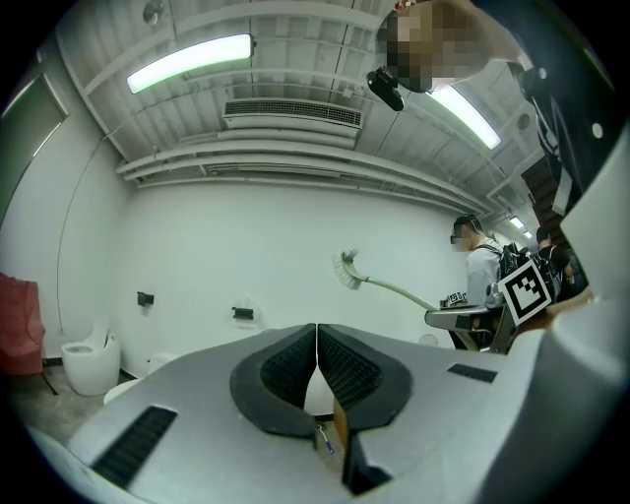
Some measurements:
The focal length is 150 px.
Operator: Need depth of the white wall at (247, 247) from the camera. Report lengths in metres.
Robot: 1.385
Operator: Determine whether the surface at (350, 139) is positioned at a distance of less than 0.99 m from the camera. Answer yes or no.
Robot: no
